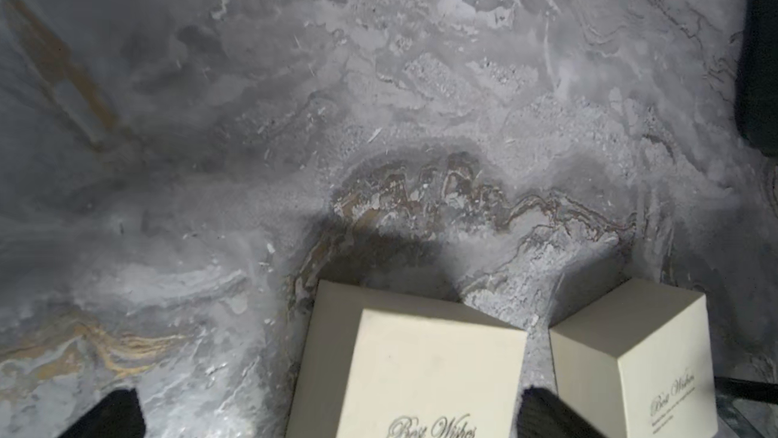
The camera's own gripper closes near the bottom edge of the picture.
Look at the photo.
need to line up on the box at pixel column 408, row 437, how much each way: right 2.5 centimetres / down 4.4 centimetres
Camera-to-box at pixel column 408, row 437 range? approx. 13.6 centimetres
